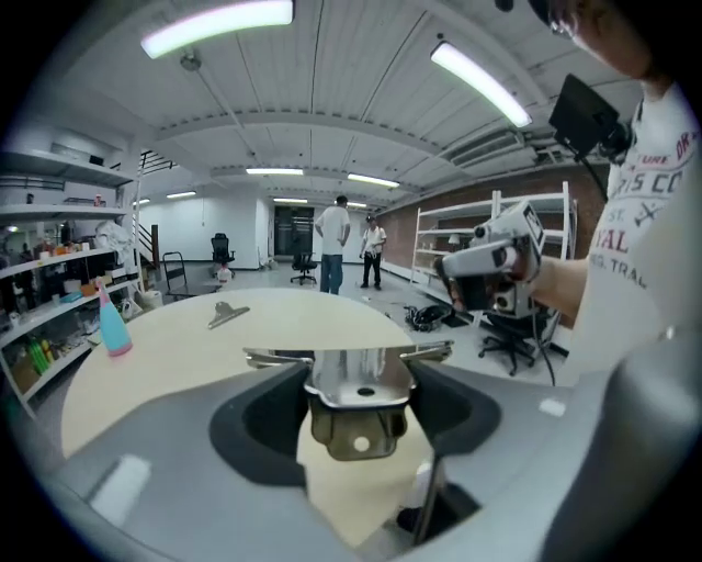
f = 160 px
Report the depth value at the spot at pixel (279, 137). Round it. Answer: Roughly 2.3 m.
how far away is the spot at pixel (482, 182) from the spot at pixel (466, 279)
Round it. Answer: Roughly 4.0 m.
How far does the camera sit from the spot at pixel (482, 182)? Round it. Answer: Roughly 2.6 m.
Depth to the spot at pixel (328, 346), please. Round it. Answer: Roughly 0.4 m.
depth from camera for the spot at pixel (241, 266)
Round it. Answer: Roughly 4.7 m.
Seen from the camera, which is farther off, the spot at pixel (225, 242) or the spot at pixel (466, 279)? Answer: The spot at pixel (225, 242).
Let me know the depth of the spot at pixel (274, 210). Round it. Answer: Roughly 5.0 m.
